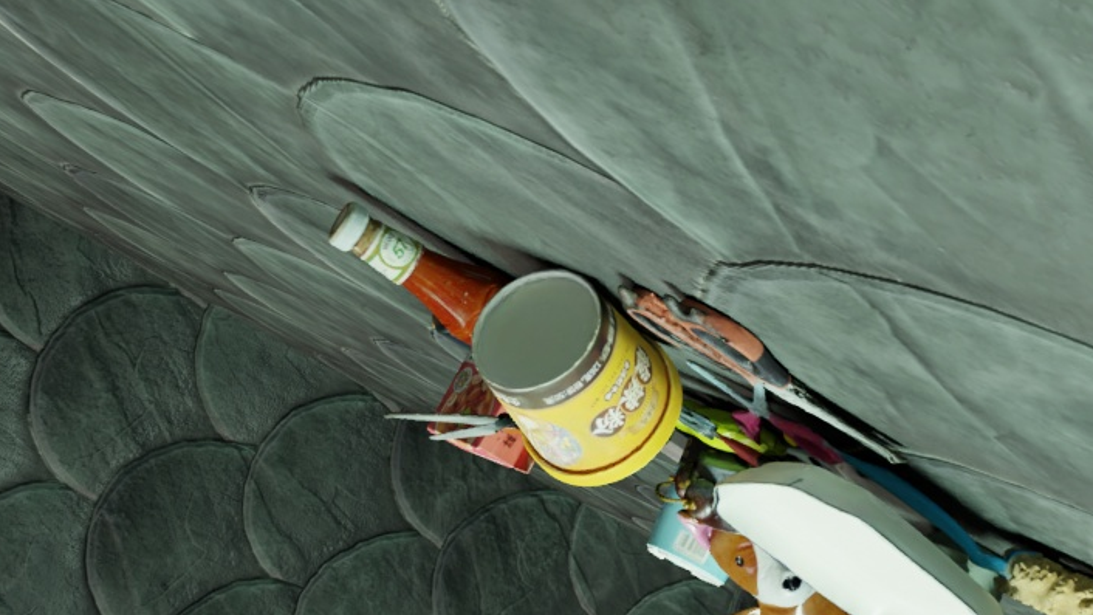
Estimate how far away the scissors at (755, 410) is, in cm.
101.5
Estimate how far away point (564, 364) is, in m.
0.896
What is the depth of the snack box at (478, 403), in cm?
127.2
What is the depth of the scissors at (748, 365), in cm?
89.1
